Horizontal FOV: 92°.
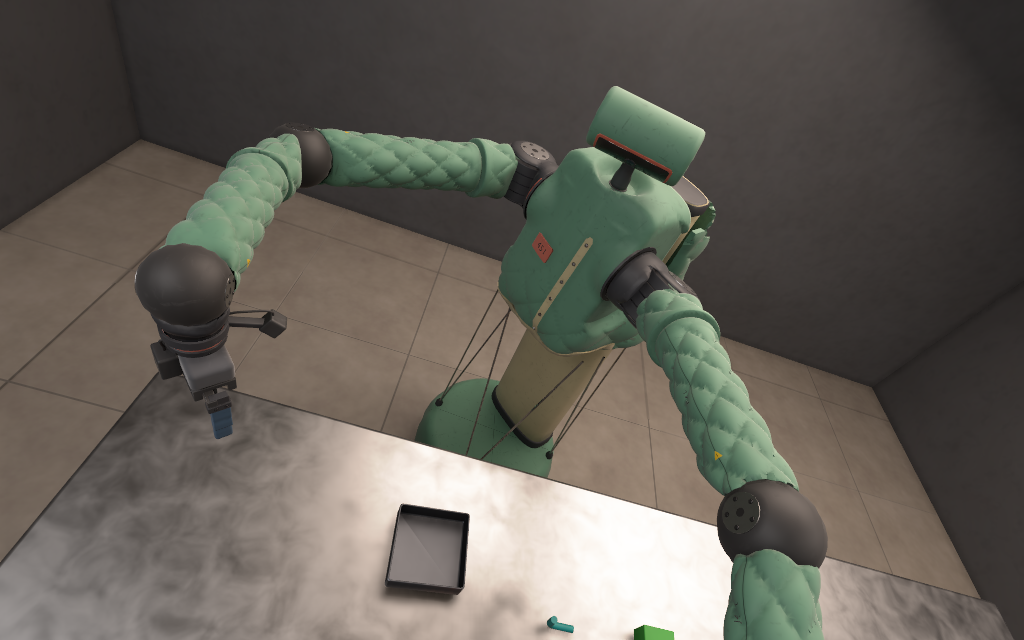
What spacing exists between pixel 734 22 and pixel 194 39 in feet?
7.658

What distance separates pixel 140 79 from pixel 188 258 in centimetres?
264.8

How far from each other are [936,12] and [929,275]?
1.355 m

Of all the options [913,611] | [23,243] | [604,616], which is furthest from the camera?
[23,243]

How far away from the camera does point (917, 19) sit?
6.182 feet

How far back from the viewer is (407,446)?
3.315ft

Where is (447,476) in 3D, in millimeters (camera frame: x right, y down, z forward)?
(-129, 314, 994)

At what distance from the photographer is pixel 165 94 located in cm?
244.0

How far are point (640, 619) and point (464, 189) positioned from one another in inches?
37.85

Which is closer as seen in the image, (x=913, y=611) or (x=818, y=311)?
(x=913, y=611)

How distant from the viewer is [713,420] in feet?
2.281

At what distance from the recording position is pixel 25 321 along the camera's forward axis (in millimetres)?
1791

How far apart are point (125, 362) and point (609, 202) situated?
1.831m

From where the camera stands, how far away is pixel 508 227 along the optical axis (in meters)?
2.739

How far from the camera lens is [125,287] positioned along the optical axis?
6.598ft

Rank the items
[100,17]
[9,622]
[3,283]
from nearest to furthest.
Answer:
1. [9,622]
2. [3,283]
3. [100,17]

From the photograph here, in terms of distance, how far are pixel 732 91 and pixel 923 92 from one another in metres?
0.759

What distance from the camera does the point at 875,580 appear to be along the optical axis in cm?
115.9

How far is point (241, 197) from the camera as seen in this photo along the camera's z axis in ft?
2.144

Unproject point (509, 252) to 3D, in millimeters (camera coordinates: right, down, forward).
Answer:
(-6, -174, 1278)

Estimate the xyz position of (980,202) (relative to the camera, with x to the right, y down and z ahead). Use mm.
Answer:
(2208, -554, 2338)

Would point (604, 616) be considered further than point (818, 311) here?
No

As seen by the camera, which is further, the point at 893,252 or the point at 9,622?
the point at 893,252
